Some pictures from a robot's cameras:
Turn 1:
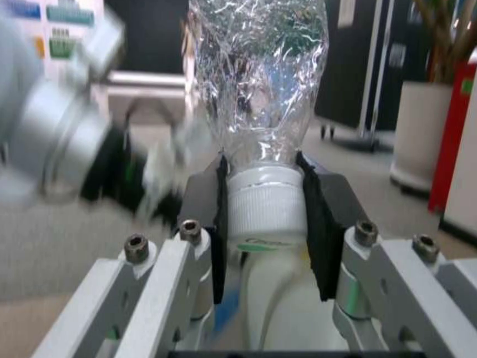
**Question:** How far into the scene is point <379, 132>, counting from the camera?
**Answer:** Point <379, 132> sits about 2.25m away.

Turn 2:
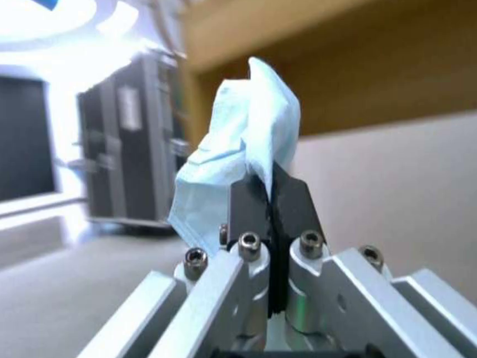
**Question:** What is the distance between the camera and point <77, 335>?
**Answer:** 1.18m or so.

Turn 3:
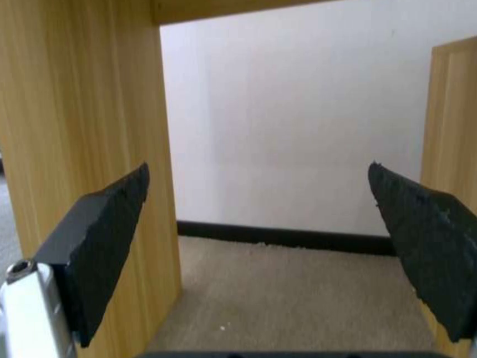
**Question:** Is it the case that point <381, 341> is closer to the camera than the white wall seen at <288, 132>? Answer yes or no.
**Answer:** Yes

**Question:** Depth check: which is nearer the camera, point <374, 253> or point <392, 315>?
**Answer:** Looks like point <392, 315>.

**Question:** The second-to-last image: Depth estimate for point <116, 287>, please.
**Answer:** About 1.67m from the camera.

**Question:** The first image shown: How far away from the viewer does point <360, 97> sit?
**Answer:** Its depth is about 2.22m.

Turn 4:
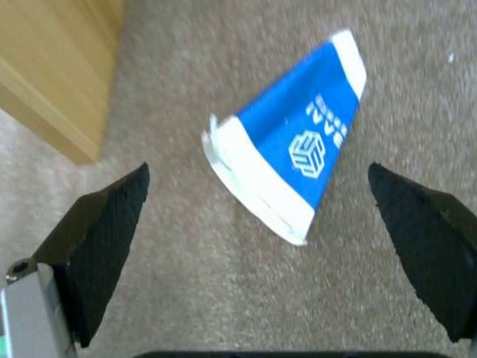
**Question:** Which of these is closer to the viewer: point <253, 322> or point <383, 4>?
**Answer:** Point <253, 322> is nearer the lens.

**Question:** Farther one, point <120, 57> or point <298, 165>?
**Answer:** Farther: point <120, 57>

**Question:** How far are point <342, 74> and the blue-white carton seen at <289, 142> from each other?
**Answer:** Straight line: 0.07m.

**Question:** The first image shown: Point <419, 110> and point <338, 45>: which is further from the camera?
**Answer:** Point <338, 45>.

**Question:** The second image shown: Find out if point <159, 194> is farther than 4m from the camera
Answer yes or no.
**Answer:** No

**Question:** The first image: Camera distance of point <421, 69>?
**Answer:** I'd say 2.25m.

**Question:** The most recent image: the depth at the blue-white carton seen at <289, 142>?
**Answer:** I'd say 0.22m.

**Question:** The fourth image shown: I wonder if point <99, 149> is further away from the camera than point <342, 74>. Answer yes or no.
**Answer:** Yes

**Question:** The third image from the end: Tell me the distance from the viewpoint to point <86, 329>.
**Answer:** Maybe 1.22m.

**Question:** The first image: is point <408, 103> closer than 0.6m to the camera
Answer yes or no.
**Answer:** No

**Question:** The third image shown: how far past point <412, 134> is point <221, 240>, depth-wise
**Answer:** About 0.22m further away.

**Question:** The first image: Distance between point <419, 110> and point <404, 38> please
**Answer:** My estimate is 0.96m.

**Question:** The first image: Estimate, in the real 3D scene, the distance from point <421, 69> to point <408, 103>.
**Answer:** They're about 1.02m apart.

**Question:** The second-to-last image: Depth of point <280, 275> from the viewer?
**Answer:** 0.82m from the camera.

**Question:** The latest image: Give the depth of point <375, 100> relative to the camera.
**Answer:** That's 0.23m.

